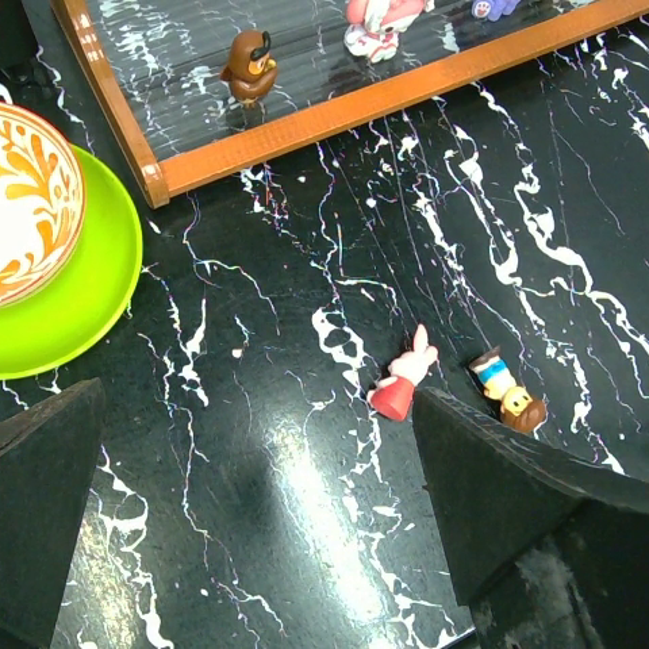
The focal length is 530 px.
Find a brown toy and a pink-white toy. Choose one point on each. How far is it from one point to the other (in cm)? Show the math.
Brown toy: at (249, 73), depth ≈ 30.3 cm
Pink-white toy: at (391, 398), depth ≈ 29.9 cm
Gap across the image ≈ 20.4 cm
Depth gap = 30.3 - 29.9 = 0.4 cm
Straight-line distance = sqrt(gap across the image^2 + depth gap^2) = sqrt(20.4^2 + 0.4^2) = 20.4 cm
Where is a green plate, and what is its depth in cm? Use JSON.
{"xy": [25, 338], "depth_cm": 30.1}
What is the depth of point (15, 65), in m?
0.348
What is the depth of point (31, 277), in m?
0.277
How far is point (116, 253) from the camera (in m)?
0.314
